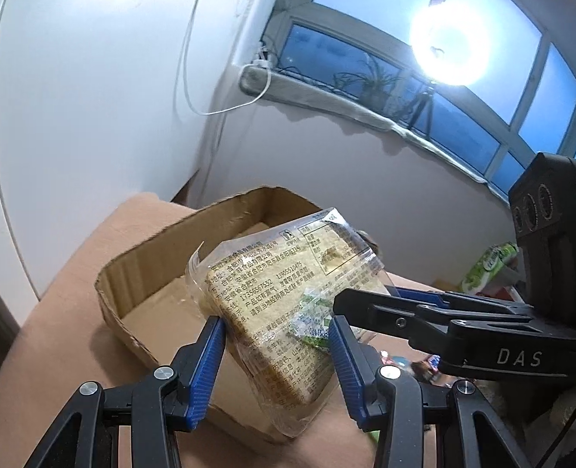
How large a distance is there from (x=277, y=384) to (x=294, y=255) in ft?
0.211

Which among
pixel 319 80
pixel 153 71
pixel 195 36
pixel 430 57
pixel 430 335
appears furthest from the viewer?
pixel 319 80

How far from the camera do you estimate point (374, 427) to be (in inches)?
2.34

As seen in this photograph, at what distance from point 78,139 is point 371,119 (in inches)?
25.99

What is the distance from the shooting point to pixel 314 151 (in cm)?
70.8

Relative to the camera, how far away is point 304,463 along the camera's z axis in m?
0.144

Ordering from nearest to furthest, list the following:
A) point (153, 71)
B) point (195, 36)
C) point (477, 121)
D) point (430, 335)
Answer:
point (430, 335) < point (153, 71) < point (195, 36) < point (477, 121)

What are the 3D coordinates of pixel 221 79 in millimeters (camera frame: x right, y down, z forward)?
(-164, -401, 586)

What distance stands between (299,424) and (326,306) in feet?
0.200

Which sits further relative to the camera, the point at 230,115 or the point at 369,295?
the point at 230,115

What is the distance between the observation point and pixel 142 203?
0.336 m

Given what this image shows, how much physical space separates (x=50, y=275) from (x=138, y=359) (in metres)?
0.138

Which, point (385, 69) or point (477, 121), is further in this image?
point (477, 121)

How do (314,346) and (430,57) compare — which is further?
(430,57)

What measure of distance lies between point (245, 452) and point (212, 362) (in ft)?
0.397

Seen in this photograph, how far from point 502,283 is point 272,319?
45.06 inches

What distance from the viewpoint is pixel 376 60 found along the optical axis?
1.127 meters

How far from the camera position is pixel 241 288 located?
11.2 cm

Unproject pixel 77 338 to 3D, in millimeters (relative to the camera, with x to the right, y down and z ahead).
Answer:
(-175, 83, 155)

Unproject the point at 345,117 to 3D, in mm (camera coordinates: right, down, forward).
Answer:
(153, -313, 651)

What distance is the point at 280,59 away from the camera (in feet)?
3.885

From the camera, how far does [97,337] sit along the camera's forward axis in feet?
0.543

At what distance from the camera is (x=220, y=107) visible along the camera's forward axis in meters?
0.632
